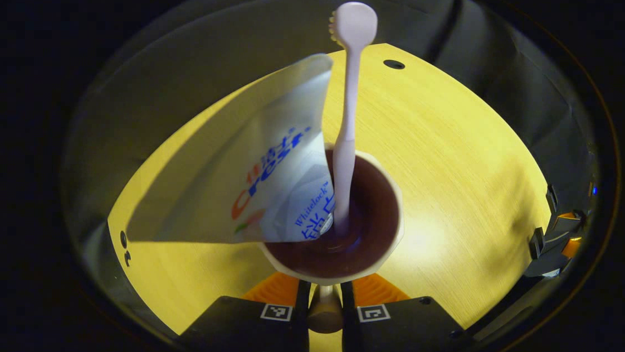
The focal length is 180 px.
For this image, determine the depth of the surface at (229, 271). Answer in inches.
Around 7.9 inches
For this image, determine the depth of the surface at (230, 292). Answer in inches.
Around 7.4 inches
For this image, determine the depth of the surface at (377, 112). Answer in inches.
Around 10.5 inches
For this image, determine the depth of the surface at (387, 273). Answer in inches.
Around 7.0 inches
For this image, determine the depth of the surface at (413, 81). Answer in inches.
Around 11.6 inches
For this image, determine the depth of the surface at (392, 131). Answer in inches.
Around 9.8 inches
